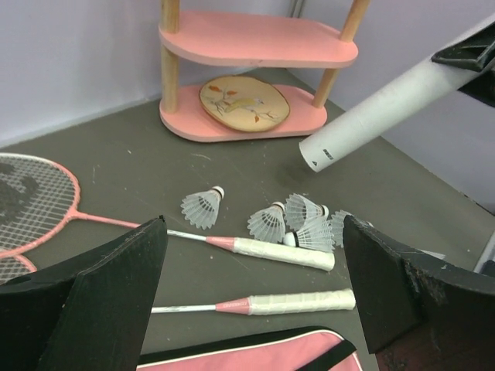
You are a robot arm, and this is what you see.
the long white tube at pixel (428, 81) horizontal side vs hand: right
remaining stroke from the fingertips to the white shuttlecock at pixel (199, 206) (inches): 8.0
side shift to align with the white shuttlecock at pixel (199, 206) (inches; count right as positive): -3.4
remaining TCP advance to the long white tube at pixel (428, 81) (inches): 12.4
